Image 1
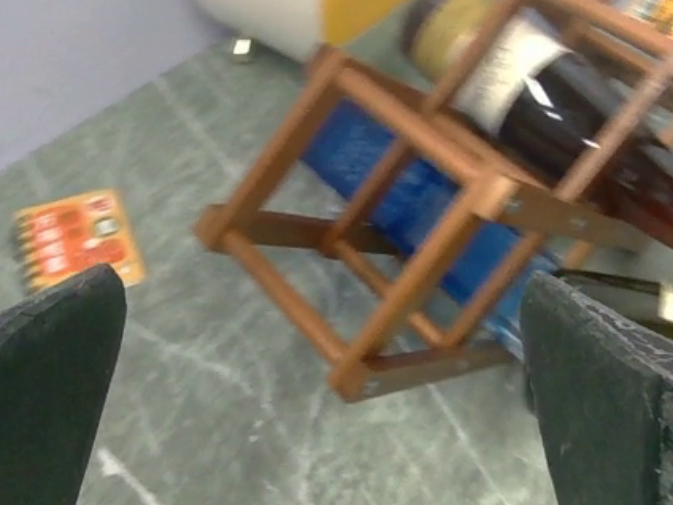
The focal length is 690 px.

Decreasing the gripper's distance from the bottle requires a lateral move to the right.
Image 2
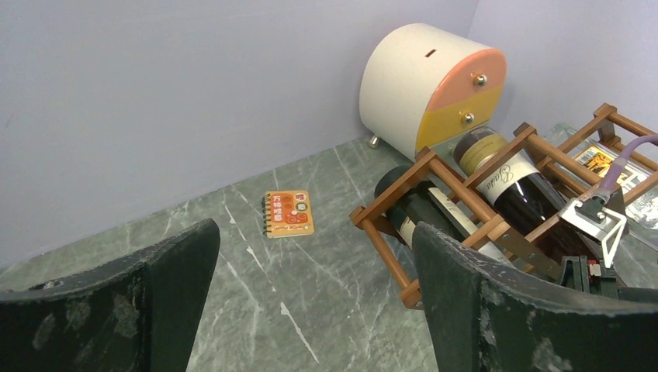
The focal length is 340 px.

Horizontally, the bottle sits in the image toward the right.
